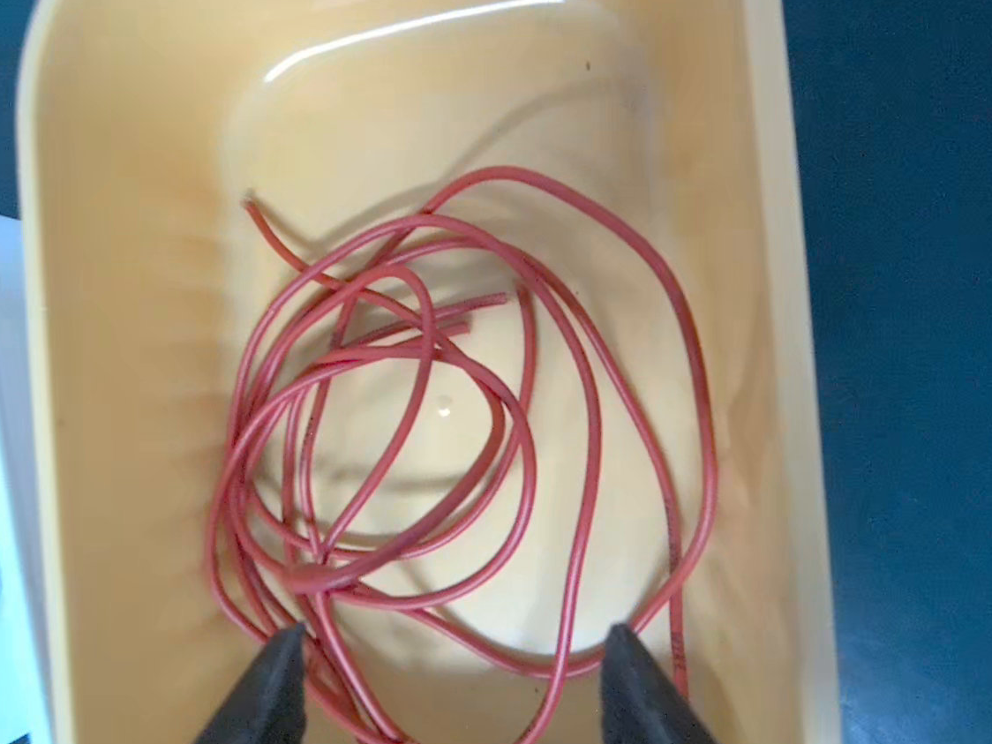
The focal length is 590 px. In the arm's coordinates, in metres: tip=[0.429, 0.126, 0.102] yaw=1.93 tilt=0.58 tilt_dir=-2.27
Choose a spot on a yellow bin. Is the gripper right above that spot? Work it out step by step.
Yellow bin: pixel (360, 3)
Going straight down, the gripper lands at: (527, 526)
Offset right in the image ≈ -0.044 m
Offset up in the image ≈ 0.137 m
Image right, in the arm's axes = (cos(yaw), sin(yaw)) = (cos(1.93), sin(1.93)) = (-0.352, 0.936)
Image up, in the arm's axes = (-sin(yaw), cos(yaw)) = (-0.936, -0.352)
Move = offset right * image right + offset up * image up = -0.044 * (-0.352, 0.936) + 0.137 * (-0.936, -0.352) = (-0.113, -0.089) m
New position = tip + move = (0.429, 0.126) + (-0.113, -0.089) = (0.316, 0.037) m
Length of the move = sqrt((-0.113)^2 + (-0.089)^2) = 0.144 m
Lined up (within 0.02 m)? 0.144 >= 0.02, so no
